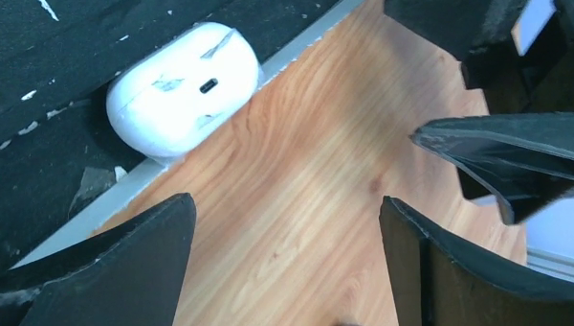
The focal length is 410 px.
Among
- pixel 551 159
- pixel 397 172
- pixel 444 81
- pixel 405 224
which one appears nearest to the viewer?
pixel 405 224

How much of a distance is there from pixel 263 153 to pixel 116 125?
0.072 metres

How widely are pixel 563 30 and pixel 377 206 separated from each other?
0.154m

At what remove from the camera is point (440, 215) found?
0.385m

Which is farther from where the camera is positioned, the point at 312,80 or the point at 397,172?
the point at 397,172

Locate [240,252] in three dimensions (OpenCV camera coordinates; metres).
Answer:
(-0.022, 0.043, 0.199)

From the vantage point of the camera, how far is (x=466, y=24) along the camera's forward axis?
0.714ft

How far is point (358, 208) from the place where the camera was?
0.272 m

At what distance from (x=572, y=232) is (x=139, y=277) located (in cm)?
83.6

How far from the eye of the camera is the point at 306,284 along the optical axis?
0.795 ft

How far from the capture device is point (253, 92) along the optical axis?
177mm

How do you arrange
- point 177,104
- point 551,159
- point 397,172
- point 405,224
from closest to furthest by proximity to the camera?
1. point 405,224
2. point 177,104
3. point 551,159
4. point 397,172

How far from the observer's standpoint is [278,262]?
0.221 m

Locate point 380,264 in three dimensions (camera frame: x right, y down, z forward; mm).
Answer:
(71, 76, 308)

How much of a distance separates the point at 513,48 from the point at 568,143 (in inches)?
3.97

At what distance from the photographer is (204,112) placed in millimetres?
156

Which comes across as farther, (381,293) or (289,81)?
(381,293)

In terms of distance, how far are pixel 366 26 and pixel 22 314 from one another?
0.230 metres

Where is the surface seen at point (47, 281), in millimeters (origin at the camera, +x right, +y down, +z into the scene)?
(-44, 22, 78)

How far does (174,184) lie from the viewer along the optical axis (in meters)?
0.166

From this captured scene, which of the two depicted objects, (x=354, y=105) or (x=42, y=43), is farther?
(x=354, y=105)

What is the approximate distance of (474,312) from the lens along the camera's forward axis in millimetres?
68

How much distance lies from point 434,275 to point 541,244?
0.845 meters
